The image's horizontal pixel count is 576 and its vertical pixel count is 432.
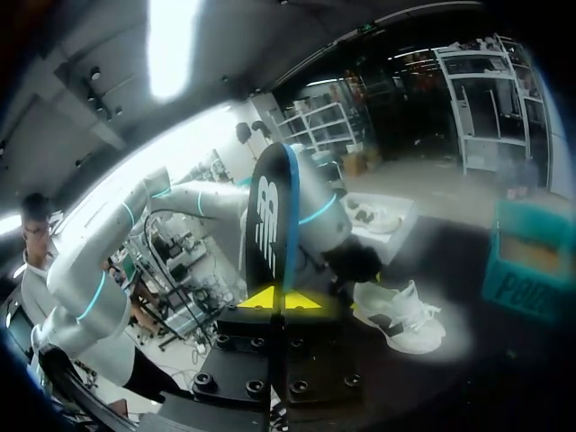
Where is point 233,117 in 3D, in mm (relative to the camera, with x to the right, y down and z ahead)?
(-1226, -2522, 4234)

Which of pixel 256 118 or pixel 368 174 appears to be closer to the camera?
pixel 368 174

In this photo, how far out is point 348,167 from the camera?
327.6 centimetres

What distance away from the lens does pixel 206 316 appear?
1.639 meters

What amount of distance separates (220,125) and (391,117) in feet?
12.917

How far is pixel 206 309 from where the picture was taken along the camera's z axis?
5.703 ft

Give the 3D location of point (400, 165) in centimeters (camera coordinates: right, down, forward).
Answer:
(217.9, -95.2, 289.9)

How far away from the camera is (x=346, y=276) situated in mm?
355

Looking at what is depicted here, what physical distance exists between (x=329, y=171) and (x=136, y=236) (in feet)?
6.598

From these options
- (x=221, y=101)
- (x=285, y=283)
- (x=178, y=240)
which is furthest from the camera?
(x=221, y=101)

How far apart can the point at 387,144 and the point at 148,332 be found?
221.64 inches

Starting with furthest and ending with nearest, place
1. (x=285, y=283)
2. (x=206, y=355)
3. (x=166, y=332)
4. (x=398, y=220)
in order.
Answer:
(x=166, y=332), (x=206, y=355), (x=398, y=220), (x=285, y=283)

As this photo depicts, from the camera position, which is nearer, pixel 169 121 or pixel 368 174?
pixel 368 174

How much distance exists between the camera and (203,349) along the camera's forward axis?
1.359m

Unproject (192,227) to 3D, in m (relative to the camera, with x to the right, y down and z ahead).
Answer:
(-1.913, 0.216, 3.730)

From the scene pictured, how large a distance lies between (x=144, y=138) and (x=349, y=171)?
4.466 m

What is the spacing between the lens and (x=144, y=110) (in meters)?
2.820

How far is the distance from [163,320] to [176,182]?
4.627 feet

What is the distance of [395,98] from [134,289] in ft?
16.791

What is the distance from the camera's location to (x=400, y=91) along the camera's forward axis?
2.621 metres

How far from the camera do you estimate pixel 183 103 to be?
3.494 m

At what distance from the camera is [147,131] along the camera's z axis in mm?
3198

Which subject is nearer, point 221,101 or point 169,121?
point 169,121
